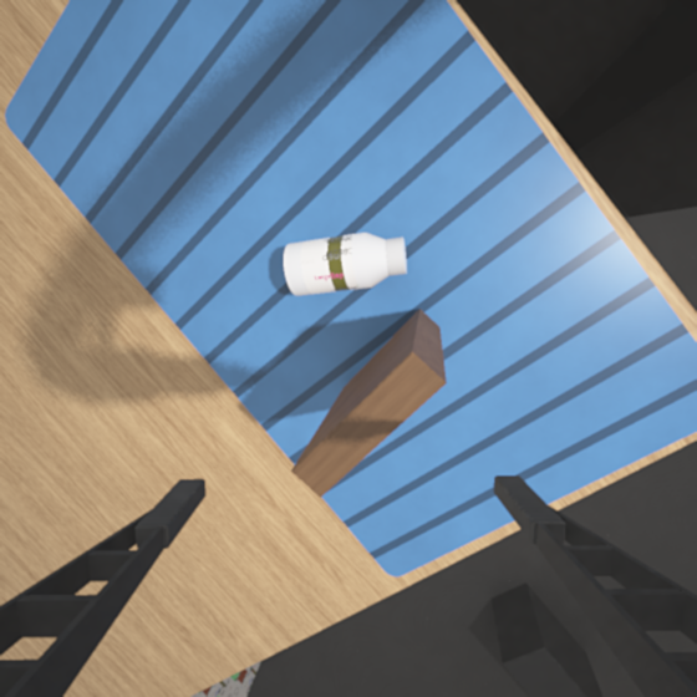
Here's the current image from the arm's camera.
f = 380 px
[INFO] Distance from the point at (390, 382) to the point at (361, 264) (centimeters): 13
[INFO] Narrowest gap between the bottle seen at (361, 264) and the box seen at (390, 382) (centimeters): 3
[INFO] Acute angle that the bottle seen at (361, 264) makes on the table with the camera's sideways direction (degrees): 8
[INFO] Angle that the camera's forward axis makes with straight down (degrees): 19
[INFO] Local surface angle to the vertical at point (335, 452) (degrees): 90
